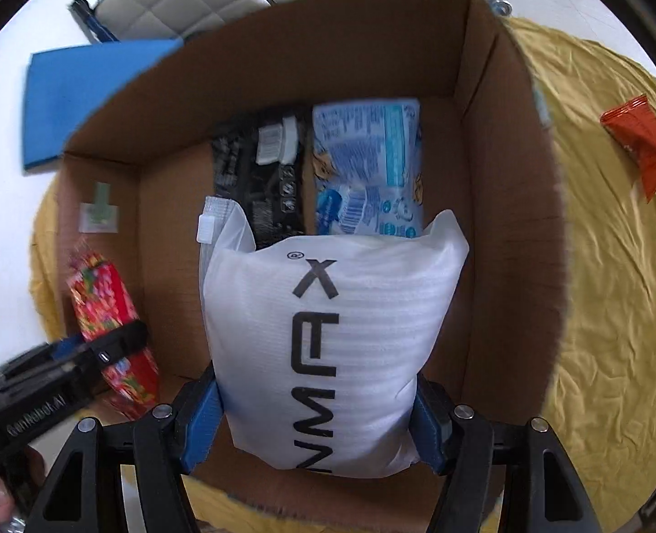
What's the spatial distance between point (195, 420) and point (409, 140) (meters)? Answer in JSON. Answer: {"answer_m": 0.159}
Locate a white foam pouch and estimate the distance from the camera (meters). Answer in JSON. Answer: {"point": [328, 346], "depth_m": 0.078}
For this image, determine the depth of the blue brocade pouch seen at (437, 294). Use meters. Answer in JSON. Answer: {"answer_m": null}
